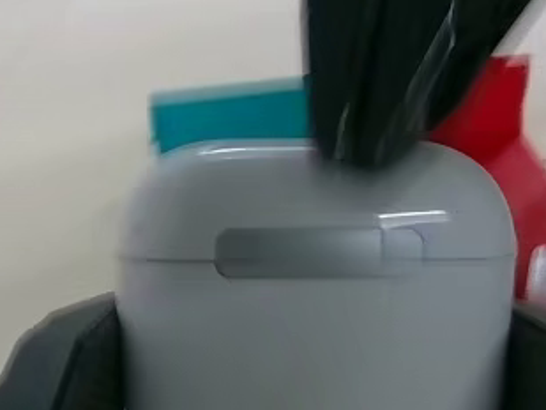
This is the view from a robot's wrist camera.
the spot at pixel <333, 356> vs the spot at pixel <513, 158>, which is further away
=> spot at pixel <513, 158>
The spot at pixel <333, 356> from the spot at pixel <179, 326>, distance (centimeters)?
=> 2.0
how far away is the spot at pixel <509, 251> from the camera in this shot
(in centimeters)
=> 8.8
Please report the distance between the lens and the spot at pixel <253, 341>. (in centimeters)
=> 8.6
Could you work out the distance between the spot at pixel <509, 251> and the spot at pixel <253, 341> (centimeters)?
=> 3.4
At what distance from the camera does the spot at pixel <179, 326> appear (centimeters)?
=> 8.7
